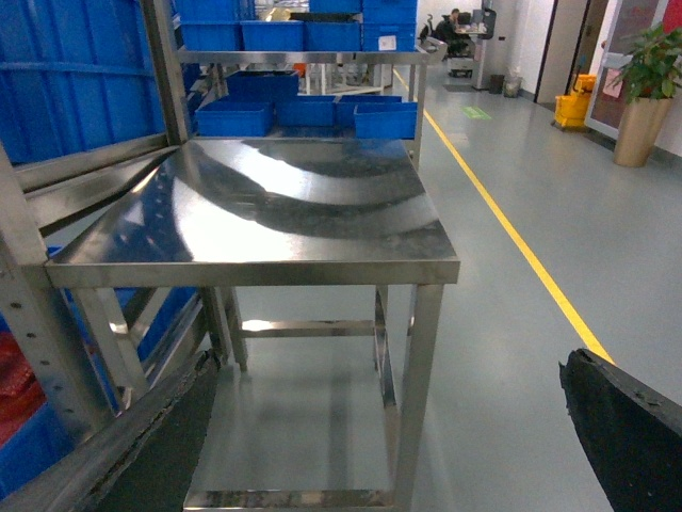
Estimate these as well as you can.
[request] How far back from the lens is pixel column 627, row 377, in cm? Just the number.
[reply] 9
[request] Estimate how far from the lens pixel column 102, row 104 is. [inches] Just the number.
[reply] 34
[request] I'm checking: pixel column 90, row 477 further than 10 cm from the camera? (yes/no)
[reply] No
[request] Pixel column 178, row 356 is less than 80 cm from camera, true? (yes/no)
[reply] No
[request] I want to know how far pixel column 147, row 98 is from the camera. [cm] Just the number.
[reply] 103
